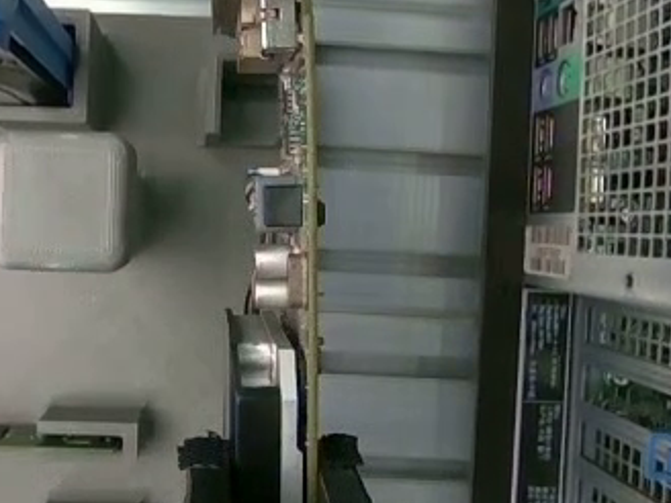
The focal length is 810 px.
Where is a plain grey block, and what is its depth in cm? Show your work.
Position in the image: (60, 187)
Opposite edges: (60, 271), (65, 134)
Size in the image = sqrt((65 - 60)^2 + (271 - 134)^2) = 137 px
Physical size: about 2.8 cm
Distance = focal length * physical size / size in the image = 810 * 2.8 / 137 = 16.6 cm
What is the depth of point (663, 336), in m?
0.241
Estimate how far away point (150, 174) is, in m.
0.306
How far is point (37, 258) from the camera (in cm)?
16.4
